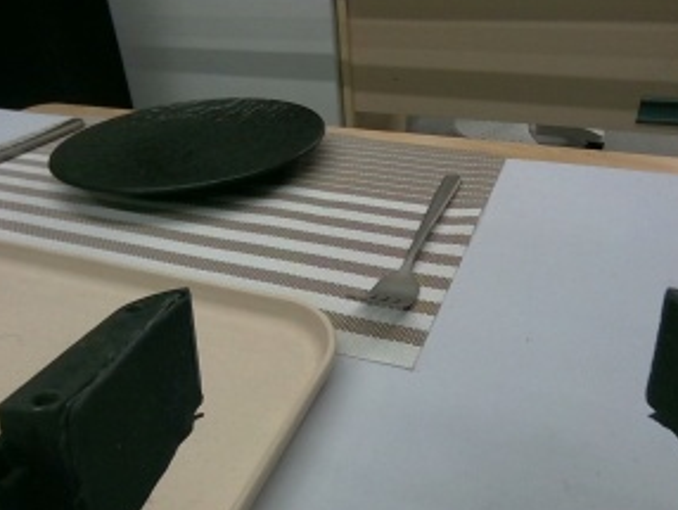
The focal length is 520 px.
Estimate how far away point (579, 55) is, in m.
1.263
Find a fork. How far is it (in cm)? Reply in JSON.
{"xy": [392, 292], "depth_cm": 26.3}
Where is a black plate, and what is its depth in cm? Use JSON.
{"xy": [193, 145], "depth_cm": 42.5}
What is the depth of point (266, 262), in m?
0.291
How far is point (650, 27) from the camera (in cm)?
117.8
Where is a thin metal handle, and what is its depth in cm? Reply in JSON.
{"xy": [451, 181], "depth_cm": 36.8}
